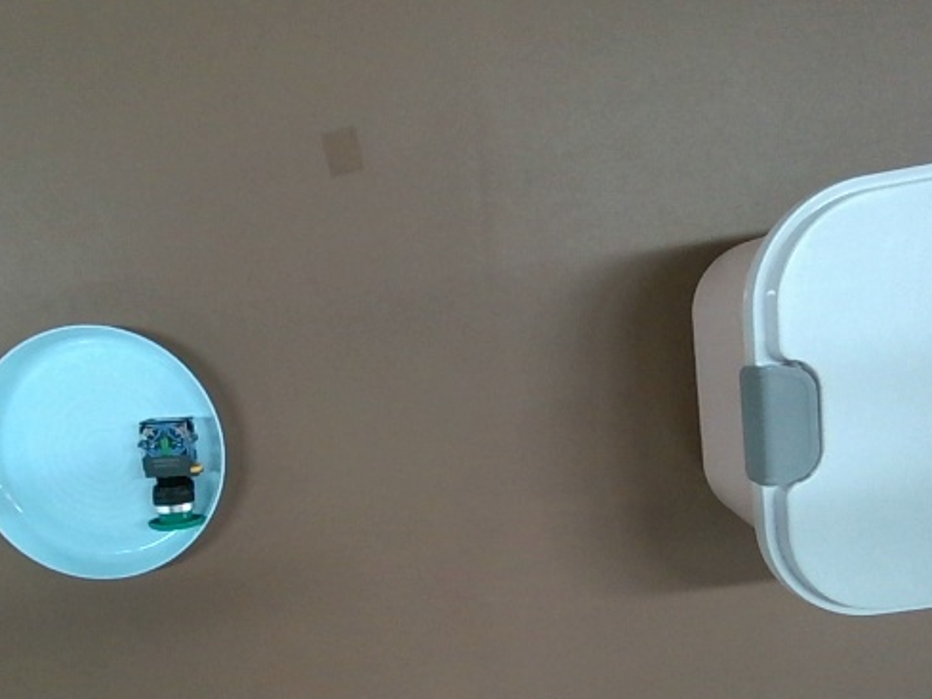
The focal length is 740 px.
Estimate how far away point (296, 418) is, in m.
0.534
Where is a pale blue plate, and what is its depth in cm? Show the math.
Location: (37, 471)
Endpoints: (95, 326), (95, 578)
Size in the image = 578 - 326 = 252 px
Actual size ≈ 18.3 cm
Distance = focal length · actual size / size in the image = 740 · 18.3 / 252 = 53.7 cm
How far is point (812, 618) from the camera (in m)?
0.556
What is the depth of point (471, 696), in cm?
57.1
